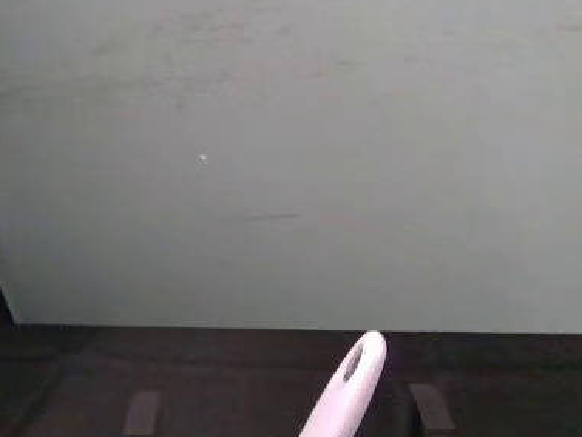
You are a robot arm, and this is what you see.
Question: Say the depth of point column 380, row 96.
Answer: 68.4 cm

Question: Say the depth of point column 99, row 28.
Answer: 71.9 cm

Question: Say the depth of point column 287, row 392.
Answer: 41.3 cm

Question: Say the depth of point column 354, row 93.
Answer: 68.8 cm

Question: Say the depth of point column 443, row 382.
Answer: 40.0 cm

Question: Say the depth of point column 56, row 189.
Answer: 84.8 cm

